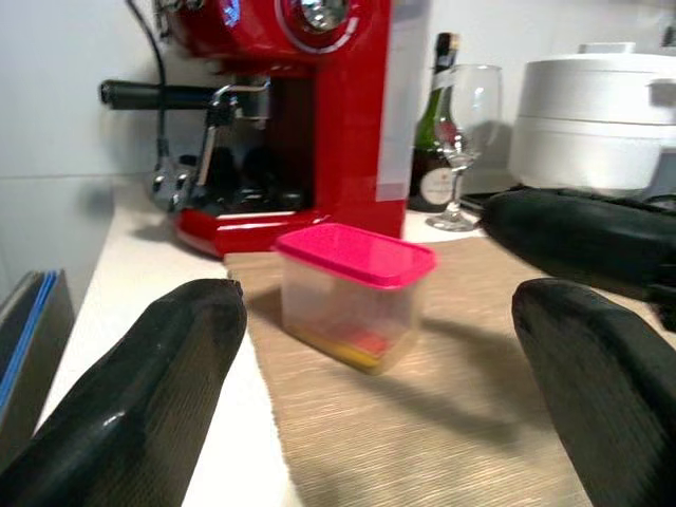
### If I'm looking through this camera, how far away is pixel <13, 332>? No need to be exact.
0.45 m

### Find the distance between pixel <401, 105> and the camera. No need to be exact.
0.45 m

### What's the distance from my viewpoint to pixel <396, 40>? No need to be exact.
0.42 m

### Is the container at <353, 296> more remote from the camera than pixel <526, 153>?
no

### Is pixel <377, 326> or is pixel <540, 88> the farther one from the camera?
pixel <540, 88>

### Depth to pixel <568, 235>, please. No need to be exact.
0.15 m

### Next, the distance between pixel <540, 88> and the container at <353, 296>. No need to be exact.
0.48 m

